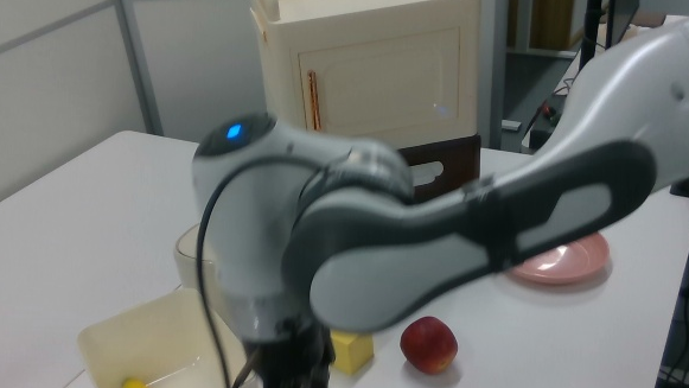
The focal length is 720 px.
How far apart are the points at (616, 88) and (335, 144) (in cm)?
21.2
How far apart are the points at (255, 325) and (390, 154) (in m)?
0.184
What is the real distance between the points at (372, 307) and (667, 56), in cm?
26.5
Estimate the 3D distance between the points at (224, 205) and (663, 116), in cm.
31.8
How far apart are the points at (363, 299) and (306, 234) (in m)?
0.059
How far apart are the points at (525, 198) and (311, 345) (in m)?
0.262
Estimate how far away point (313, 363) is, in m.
0.662
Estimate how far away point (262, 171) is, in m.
0.548
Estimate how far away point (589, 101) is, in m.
0.500
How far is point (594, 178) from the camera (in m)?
0.473
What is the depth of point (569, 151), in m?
0.479
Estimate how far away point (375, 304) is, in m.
0.490
